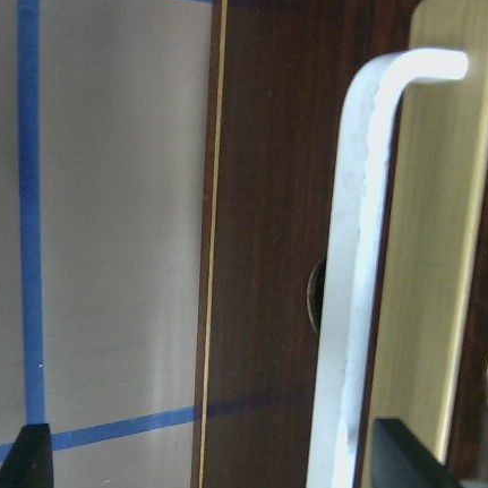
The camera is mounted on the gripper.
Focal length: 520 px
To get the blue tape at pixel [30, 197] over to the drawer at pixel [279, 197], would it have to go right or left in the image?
right
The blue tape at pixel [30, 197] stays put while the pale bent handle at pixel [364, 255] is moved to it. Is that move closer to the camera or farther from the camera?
farther
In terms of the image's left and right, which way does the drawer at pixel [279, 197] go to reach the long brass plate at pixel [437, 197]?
right
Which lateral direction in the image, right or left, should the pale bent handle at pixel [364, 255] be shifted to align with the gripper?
left
